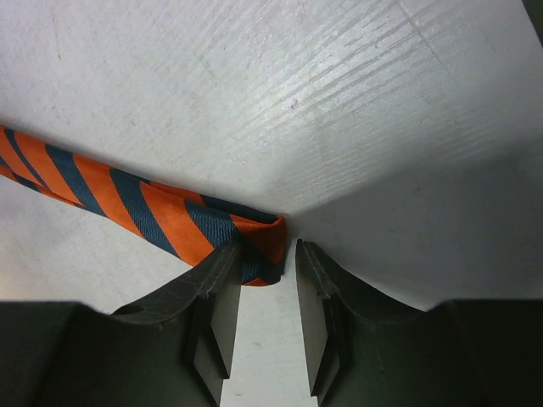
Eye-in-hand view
Query: Can you tell how far pixel (299, 110) is from the camera?
Result: about 12.8cm
Query: Quick check: how far is pixel (540, 250) from pixel (299, 110)?
Result: about 9.4cm
Query: In the actual world, pixel (321, 108) is how far from pixel (541, 220)?
Result: about 8.1cm
Query: Report the depth value at pixel (431, 81).
Result: about 10.4cm
Query: Please verify whether the lens is less than 8cm from pixel (265, 41). True or false?
Result: false
